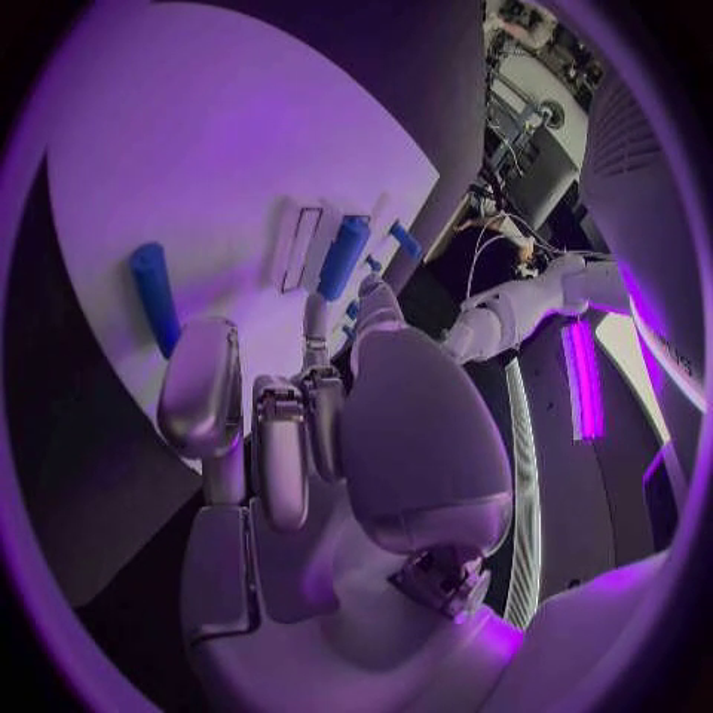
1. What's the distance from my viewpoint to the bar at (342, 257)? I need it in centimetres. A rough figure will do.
The camera is 14 centimetres from the bar at (342, 257).
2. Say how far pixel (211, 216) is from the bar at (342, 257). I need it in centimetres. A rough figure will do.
Just about 9 centimetres.
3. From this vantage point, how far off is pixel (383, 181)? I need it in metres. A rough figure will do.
Looks like 0.16 metres.
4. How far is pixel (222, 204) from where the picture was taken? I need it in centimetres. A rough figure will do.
About 7 centimetres.
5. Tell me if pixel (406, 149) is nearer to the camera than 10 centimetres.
no
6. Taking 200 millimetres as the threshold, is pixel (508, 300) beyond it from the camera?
yes
